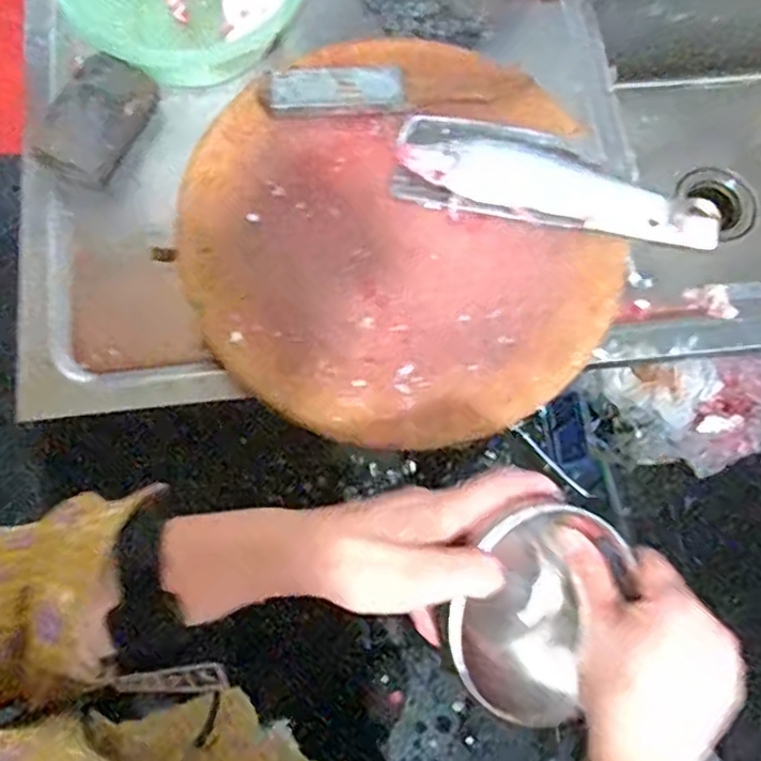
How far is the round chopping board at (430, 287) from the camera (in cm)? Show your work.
Endpoints: (174, 250), (629, 253)
True size ≈ 42.3 cm
Apparent size = √((629 - 174)² + (253 - 250)²) = 455 px
Focal length ≈ 710 px
Depth = focal length · true size / apparent size = 710 · 42.3 / 455 = 66.0 cm
